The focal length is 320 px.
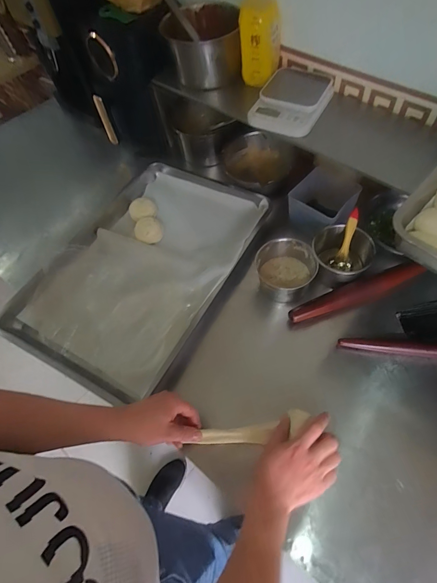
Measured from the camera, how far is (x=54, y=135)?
1.307 m

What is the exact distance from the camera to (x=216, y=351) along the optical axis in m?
0.795

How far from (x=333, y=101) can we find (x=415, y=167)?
24.3cm

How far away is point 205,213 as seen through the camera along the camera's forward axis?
2.992ft

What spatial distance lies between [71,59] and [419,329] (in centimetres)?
115.0

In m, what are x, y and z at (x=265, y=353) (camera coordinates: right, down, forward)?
(0.119, 0.153, 0.766)

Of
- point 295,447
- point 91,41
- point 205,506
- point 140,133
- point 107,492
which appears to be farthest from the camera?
point 205,506

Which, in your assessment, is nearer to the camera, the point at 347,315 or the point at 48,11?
the point at 347,315

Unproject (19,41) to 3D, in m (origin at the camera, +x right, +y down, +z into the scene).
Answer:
(-0.890, -1.130, 1.544)

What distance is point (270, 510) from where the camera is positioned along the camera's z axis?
1.490 ft

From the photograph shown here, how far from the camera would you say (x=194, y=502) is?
51.69 inches

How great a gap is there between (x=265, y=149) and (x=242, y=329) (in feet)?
1.687

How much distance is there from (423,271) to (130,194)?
747 mm

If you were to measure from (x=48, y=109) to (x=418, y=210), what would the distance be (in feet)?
4.280

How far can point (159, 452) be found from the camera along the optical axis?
1.394 m

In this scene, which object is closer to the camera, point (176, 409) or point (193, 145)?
point (176, 409)

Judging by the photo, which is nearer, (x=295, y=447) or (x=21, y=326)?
(x=295, y=447)

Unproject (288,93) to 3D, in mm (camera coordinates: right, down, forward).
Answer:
(169, -464, 748)

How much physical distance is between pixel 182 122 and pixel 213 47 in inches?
12.52

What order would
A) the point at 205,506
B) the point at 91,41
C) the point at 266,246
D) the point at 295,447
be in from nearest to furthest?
1. the point at 295,447
2. the point at 266,246
3. the point at 91,41
4. the point at 205,506

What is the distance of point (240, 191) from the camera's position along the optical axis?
0.853 m

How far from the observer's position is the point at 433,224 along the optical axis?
1.550 ft

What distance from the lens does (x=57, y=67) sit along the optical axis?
1.049 m
